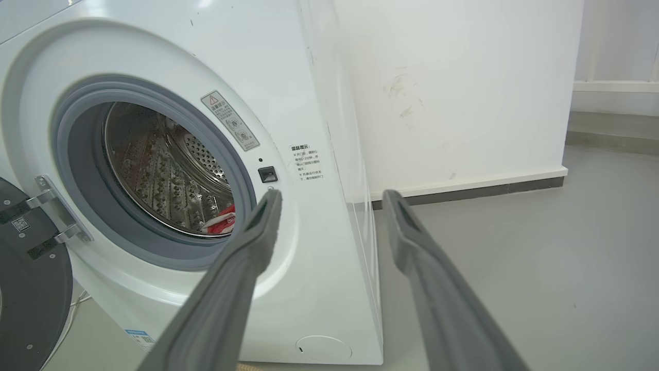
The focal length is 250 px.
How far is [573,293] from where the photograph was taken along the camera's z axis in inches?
22.02

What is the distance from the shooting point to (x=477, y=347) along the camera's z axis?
53 millimetres

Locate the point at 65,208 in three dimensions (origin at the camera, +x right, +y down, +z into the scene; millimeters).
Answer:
(-471, 47, 435)

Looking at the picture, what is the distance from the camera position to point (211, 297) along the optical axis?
6.4cm

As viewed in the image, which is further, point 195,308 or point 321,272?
point 321,272

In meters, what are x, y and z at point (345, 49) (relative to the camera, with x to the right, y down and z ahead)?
(0.054, -0.412, 0.778)

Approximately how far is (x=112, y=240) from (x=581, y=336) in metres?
0.943

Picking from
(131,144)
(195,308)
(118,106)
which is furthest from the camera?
(131,144)

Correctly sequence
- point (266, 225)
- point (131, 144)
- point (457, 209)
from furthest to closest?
point (457, 209), point (131, 144), point (266, 225)

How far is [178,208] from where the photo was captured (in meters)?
0.720

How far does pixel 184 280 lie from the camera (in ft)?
1.610

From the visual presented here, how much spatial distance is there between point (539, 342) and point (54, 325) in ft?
3.037

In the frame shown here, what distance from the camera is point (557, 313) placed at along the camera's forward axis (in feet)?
1.743

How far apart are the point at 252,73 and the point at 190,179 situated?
0.632m

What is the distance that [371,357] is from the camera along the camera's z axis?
1.668ft

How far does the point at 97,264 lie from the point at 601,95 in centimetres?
193.8

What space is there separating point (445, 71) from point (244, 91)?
2.341ft

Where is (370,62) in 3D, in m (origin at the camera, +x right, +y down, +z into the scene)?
(0.134, -0.379, 0.792)

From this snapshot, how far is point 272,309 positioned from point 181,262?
0.626ft

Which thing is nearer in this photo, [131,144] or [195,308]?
[195,308]

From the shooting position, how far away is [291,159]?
1.014 ft

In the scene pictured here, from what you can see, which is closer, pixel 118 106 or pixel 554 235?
pixel 118 106

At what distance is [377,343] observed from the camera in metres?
0.482
